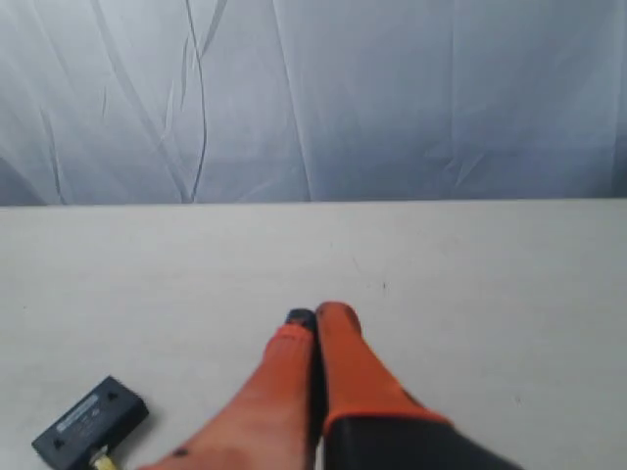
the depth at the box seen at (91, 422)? 44.1 cm
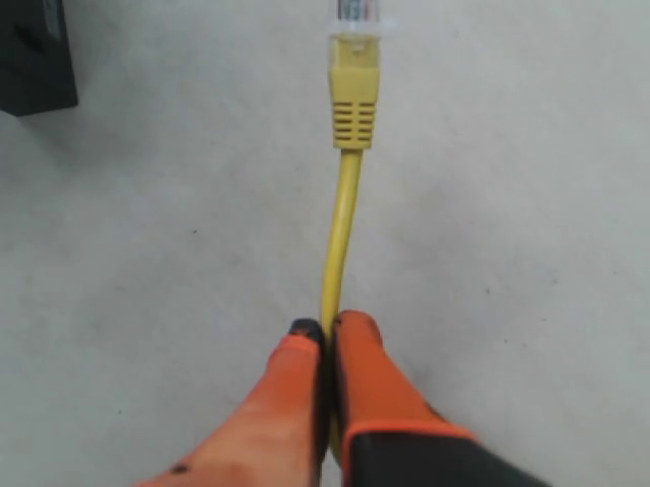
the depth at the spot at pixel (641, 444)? 17.9 cm
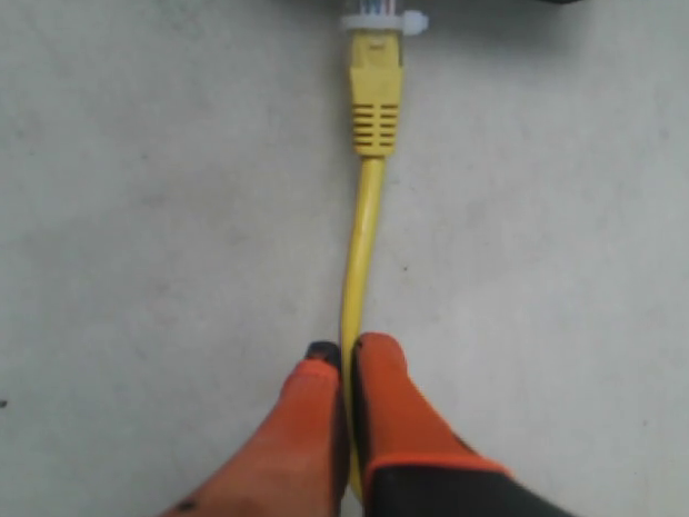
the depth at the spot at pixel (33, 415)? 13.6 cm
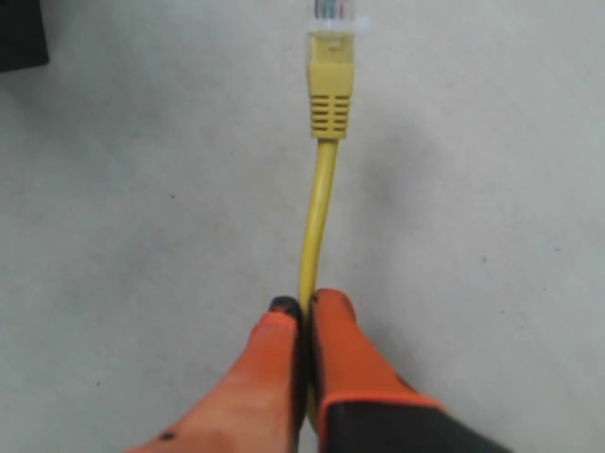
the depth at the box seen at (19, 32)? 15.1 cm
